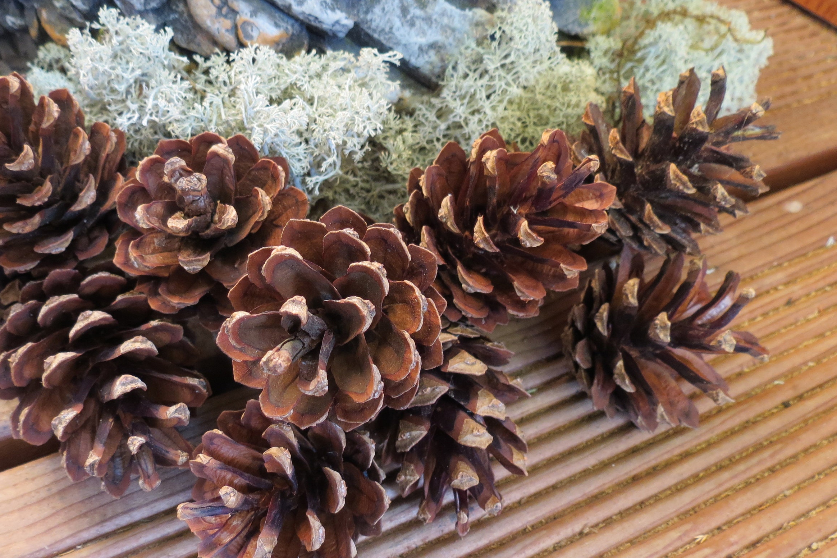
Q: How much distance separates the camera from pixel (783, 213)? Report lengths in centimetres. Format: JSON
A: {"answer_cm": 25.8}
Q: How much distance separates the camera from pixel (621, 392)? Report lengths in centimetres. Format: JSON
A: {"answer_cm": 20.5}
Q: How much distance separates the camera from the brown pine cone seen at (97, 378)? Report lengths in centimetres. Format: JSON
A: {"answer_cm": 17.6}
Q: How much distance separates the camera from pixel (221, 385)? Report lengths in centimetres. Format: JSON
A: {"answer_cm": 21.9}
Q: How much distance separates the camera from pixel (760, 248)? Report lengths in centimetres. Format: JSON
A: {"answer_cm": 25.0}
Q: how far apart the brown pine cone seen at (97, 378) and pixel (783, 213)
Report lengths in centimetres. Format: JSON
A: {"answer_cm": 25.3}
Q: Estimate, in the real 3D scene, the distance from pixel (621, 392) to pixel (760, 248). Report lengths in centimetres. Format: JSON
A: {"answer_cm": 9.6}
